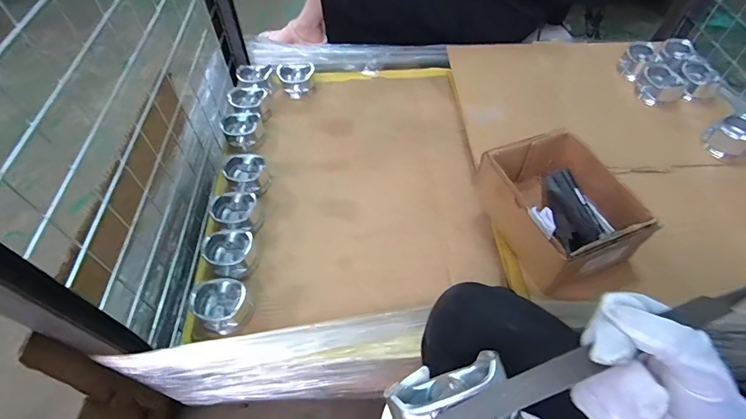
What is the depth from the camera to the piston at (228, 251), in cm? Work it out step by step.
Edge pixels: (200, 254), (256, 254)
Physical size across the view ≈ 8.8 cm
Apparent size = 256 − 200 = 56 px
Focal length ≈ 410 px
Distance = focal length × physical size ÷ apparent size = 410 × 8.8 ÷ 56 = 64.4 cm
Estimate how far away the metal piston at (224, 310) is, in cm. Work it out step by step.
Edge pixels: (188, 306), (253, 306)
Physical size across the view ≈ 9.4 cm
Apparent size = 253 − 188 = 65 px
Distance = focal length × physical size ÷ apparent size = 410 × 9.4 ÷ 65 = 59.3 cm
